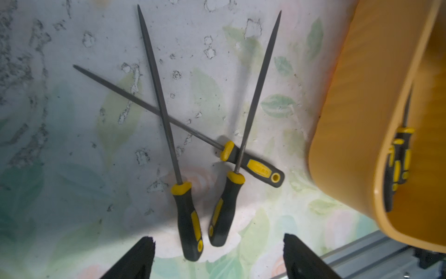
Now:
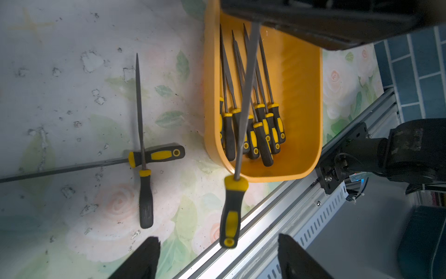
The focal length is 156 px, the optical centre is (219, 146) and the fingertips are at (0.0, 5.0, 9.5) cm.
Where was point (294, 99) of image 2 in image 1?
[435, 132]
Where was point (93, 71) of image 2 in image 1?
[214, 11]
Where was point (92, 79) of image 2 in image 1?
[210, 21]
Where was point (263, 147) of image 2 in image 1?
[387, 182]
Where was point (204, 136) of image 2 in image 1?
[312, 142]
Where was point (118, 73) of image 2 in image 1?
[240, 23]
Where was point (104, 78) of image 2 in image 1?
[223, 24]
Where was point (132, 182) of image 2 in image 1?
[212, 172]
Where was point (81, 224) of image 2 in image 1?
[144, 201]
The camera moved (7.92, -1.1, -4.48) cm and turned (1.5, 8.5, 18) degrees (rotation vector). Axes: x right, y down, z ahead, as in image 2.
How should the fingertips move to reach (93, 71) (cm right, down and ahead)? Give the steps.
In image 1: (214, 11)
Lens distortion: small
Without the rotation = (214, 11) rotated by (-1.5, -8.5, -18) degrees = (149, 25)
Shift in x = 149 - 93 = 56 px
Pixels from centre = 149 - 219 = -70 px
Depth = (focal length × move right - pixels from centre × move ahead) / shift = (156 × 7.92 - (-70) × (-4.48)) / 56 = (1235.52 - 313.6) / 56 = 921.92 / 56 = 16.5 cm
Right of the camera ≈ -13.2 cm
Down from the camera ≈ -7.4 cm
Offset = (right, down, depth) - fingertips = (-13.2, -7.4, 16.5) - (0.0, 5.0, 9.5) = (-13.2, -12.4, 7.0) cm
Is that point where the fingertips would close? no
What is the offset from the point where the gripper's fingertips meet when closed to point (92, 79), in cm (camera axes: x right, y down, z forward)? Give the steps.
In image 1: (210, 21)
Lens distortion: small
Without the rotation = (210, 21) rotated by (-1.5, -8.5, -18) degrees = (149, 36)
Shift in x = 149 - 92 = 57 px
Pixels from centre = 149 - 219 = -70 px
Depth = (focal length × move right - pixels from centre × move ahead) / shift = (156 × 7.92 - (-70) × (-4.48)) / 57 = (1235.52 - 313.6) / 57 = 921.92 / 57 = 16.2 cm
Right of the camera ≈ -13.1 cm
Down from the camera ≈ -6.6 cm
Offset = (right, down, depth) - fingertips = (-13.1, -6.6, 16.2) - (0.0, 5.0, 9.5) = (-13.1, -11.6, 6.7) cm
Is that point where the fingertips would close? no
